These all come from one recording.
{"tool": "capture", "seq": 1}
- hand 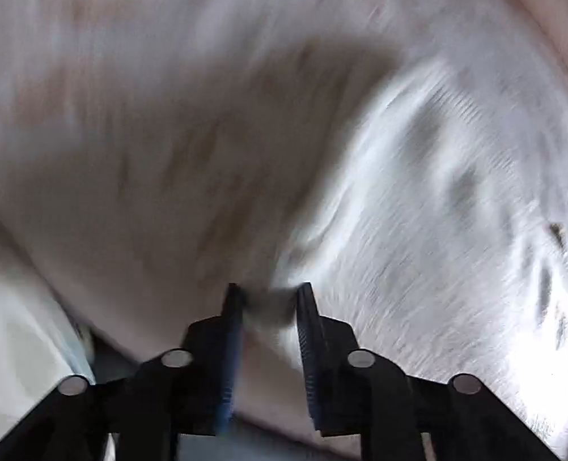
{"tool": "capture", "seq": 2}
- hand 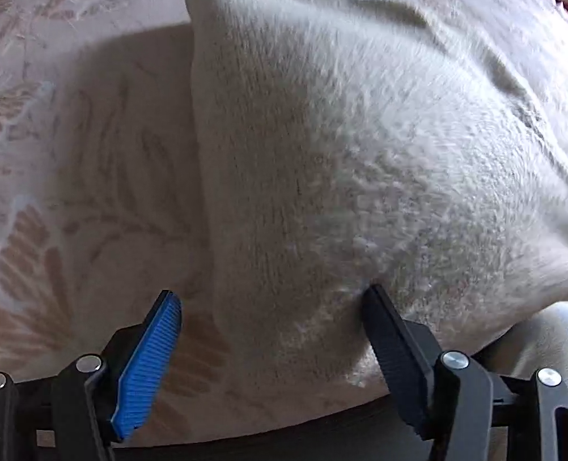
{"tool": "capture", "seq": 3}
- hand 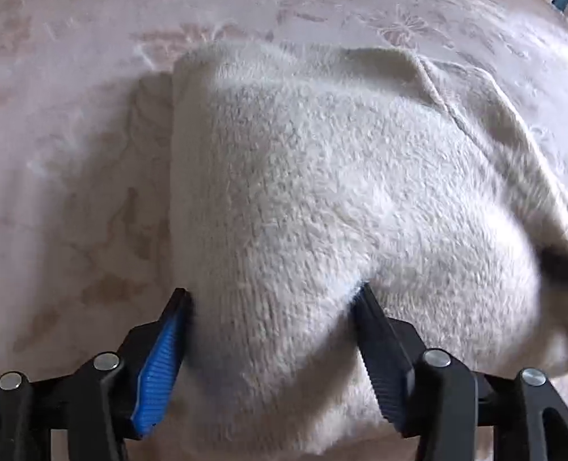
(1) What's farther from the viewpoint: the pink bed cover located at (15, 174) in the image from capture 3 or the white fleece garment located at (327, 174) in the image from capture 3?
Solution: The pink bed cover.
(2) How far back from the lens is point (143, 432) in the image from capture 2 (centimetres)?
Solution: About 14.0 centimetres.
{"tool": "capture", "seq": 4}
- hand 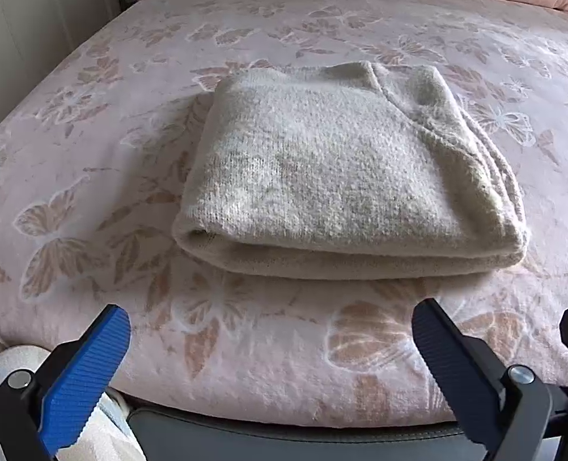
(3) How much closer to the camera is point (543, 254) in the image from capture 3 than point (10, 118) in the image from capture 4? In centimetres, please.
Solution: 24.7 centimetres.
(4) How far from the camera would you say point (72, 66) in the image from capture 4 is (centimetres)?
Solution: About 49.6 centimetres.
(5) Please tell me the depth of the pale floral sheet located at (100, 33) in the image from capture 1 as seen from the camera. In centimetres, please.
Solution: About 15.7 centimetres.
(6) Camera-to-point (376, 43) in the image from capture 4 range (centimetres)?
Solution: About 52.0 centimetres.
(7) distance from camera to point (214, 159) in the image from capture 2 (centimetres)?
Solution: About 15.0 centimetres.
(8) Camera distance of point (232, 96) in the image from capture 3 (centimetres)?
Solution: About 16.0 centimetres.
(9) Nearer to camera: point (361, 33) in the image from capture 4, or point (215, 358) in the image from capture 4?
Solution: Point (215, 358) in the image from capture 4.
